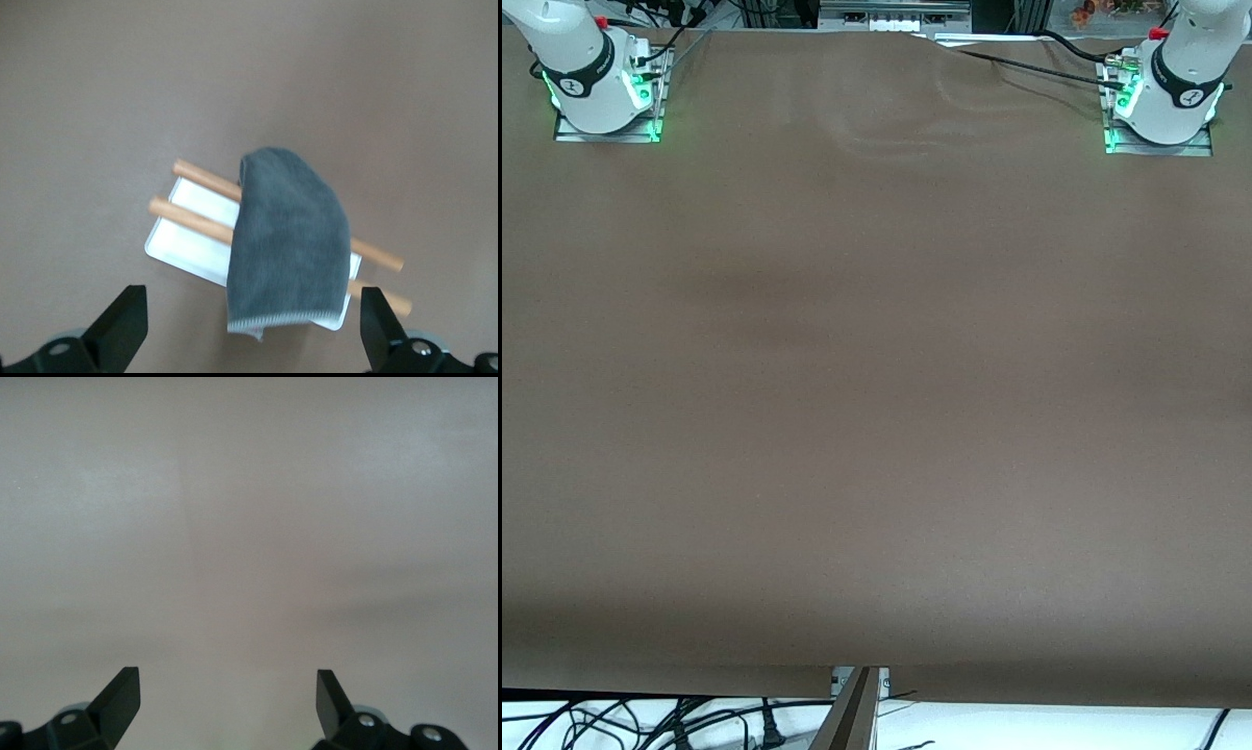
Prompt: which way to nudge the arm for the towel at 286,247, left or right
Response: Right.

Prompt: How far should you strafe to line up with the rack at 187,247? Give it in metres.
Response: My estimate is 0.091 m to the left.

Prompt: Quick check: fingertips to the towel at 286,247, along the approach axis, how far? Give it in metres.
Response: About 0.118 m.

